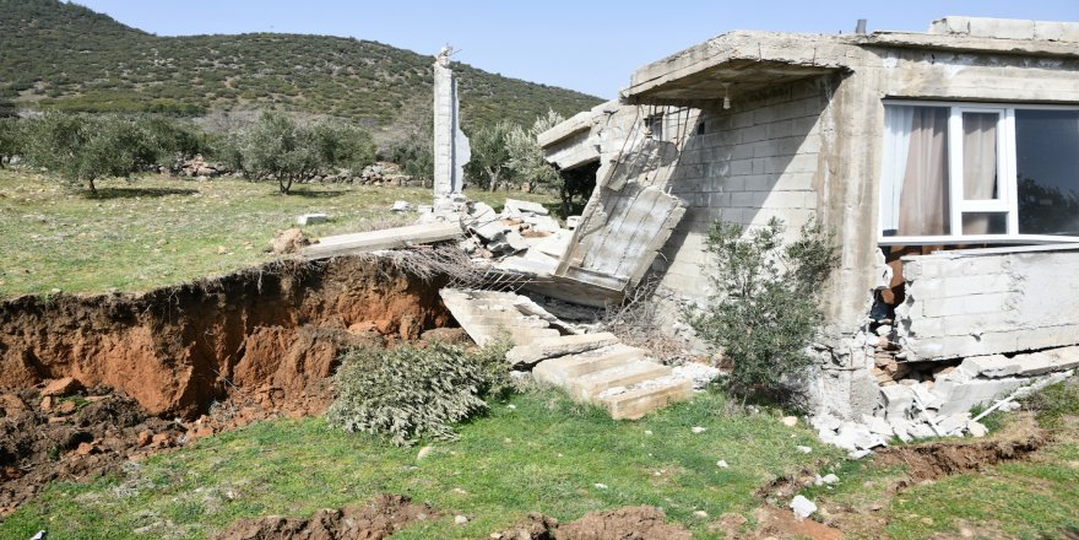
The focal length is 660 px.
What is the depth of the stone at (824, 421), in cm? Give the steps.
Opposite edges: (809, 421), (842, 422)
Real size ≈ 35.8 cm
Apparent size = √((842 - 809)² + (422 - 421)²) = 33 px
Distance = focal length × real size / apparent size = 660 × 35.8 / 33 = 716.0 cm
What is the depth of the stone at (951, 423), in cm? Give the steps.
Opposite edges: (937, 424), (968, 424)
Real size ≈ 33.0 cm
Apparent size = 968 - 937 = 31 px
Distance = focal length × real size / apparent size = 660 × 33.0 / 31 = 702.6 cm
